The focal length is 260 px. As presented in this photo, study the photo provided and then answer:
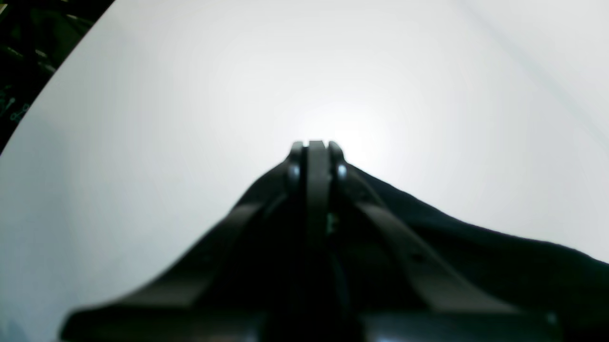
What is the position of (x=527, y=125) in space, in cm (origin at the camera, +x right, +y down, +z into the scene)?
(17.3, -3.8, 20.3)

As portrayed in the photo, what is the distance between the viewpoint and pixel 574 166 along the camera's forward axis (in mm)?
192

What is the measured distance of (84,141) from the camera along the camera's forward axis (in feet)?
0.653

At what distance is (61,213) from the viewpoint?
18.2 centimetres

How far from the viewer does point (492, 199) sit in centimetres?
18.8

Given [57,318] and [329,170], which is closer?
[329,170]

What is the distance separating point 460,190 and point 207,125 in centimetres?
19.9

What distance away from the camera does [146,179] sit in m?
0.191

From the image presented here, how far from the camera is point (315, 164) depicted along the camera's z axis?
0.332ft

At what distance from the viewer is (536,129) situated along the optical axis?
20.2 cm

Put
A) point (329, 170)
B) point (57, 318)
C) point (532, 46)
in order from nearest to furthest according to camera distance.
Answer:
point (329, 170) → point (57, 318) → point (532, 46)

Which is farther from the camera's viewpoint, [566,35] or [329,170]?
[566,35]

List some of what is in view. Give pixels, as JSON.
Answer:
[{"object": "T-shirt", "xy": [476, 257]}]

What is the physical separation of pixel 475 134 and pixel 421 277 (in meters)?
0.187

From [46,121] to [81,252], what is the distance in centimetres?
11.4

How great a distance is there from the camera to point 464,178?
0.192 metres

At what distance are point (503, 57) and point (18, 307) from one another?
409 millimetres

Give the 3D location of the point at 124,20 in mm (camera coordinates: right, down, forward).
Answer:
(-170, -141, 235)
